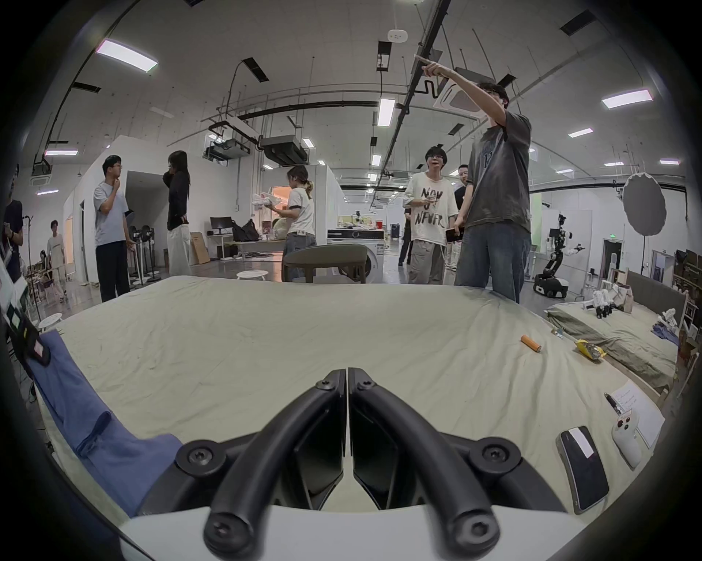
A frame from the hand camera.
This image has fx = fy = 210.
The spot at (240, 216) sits 611.4cm from the camera.
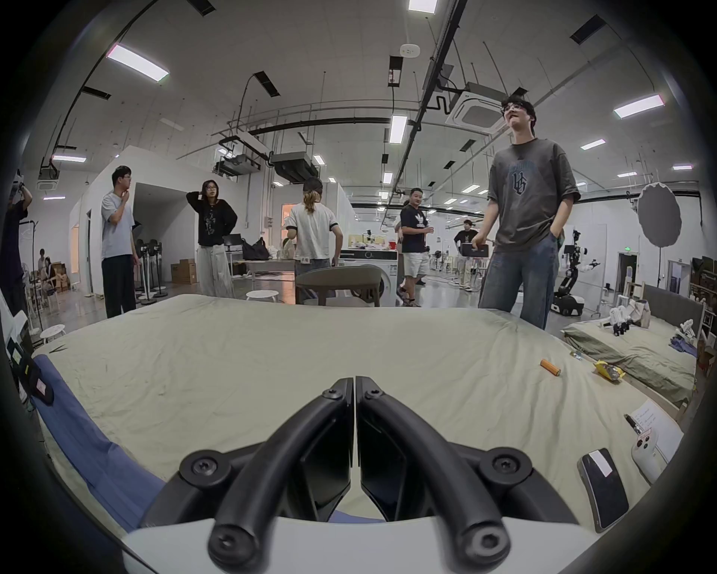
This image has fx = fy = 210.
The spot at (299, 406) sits 35.1cm from the camera.
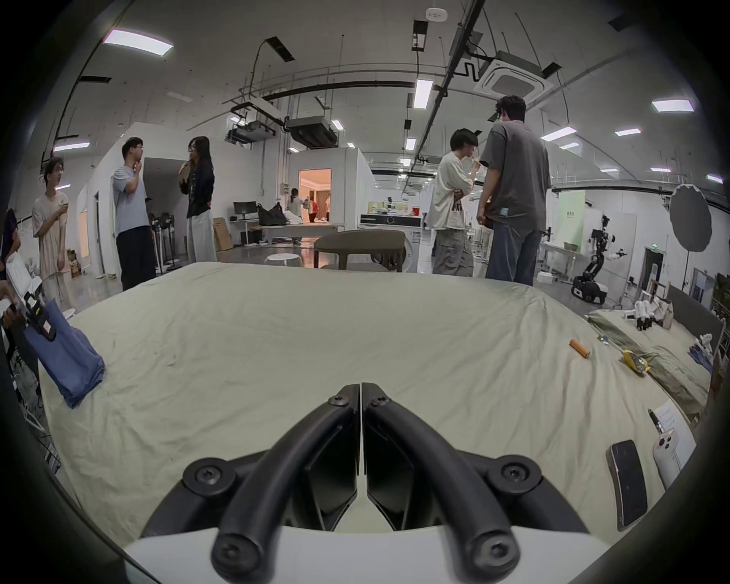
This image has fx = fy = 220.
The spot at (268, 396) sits 28.9cm from the camera.
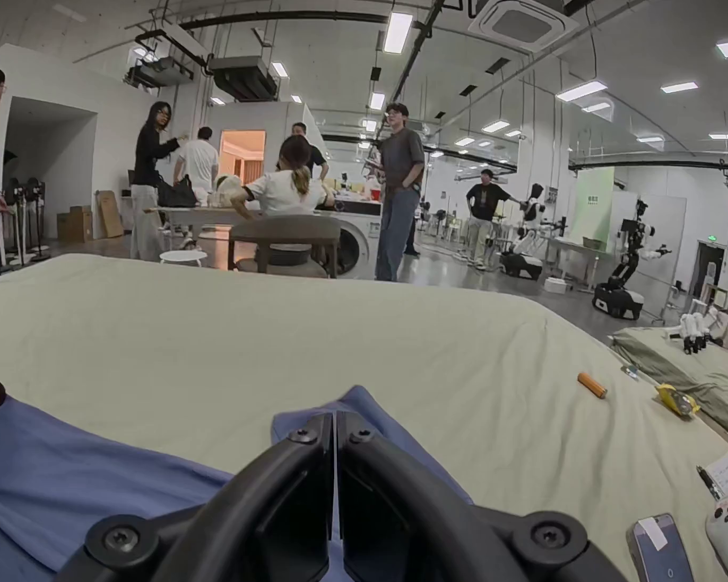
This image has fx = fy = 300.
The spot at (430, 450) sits 32.5cm from the camera.
